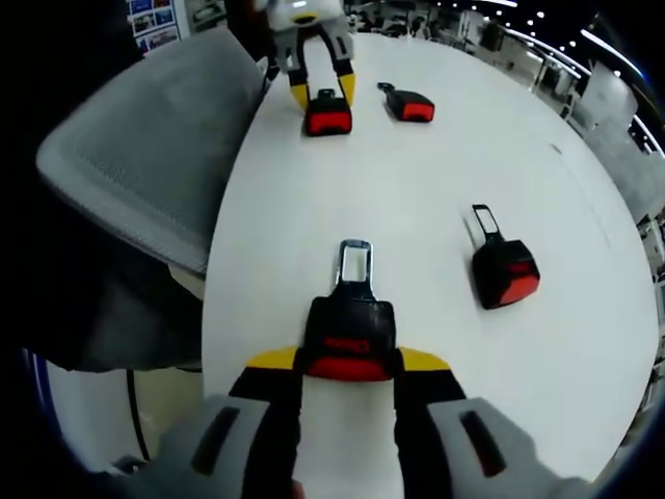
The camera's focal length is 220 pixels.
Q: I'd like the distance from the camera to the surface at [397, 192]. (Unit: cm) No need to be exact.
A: Its depth is about 19 centimetres.
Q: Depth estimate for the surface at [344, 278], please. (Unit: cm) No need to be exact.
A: Depth: 15 centimetres.
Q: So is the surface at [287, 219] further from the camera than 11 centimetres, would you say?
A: yep
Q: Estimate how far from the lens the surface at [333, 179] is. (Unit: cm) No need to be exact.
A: Roughly 19 centimetres.
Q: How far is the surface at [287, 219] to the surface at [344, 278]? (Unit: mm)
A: Roughly 68 millimetres.
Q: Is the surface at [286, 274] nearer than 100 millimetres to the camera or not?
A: nope
